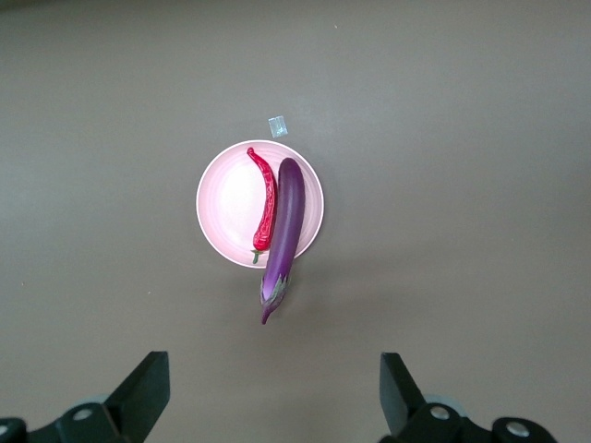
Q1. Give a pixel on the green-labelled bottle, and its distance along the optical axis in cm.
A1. Not in view.

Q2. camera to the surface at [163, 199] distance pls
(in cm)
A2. 58.6 cm.

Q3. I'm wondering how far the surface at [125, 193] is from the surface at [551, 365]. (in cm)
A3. 74.9 cm.

